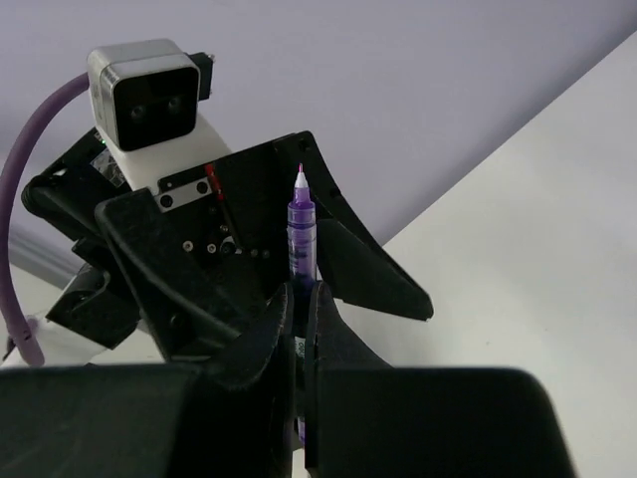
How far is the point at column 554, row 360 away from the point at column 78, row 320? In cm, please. About 38.4 cm apart.
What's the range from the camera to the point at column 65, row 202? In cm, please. The depth is 22.7 cm.
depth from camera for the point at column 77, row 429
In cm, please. Roughly 3.1 cm from the viewpoint.
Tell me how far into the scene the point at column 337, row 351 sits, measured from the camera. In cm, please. I'd estimate 8.4 cm.
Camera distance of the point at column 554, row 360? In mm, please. That's 334 mm.
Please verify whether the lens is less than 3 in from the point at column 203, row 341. No.
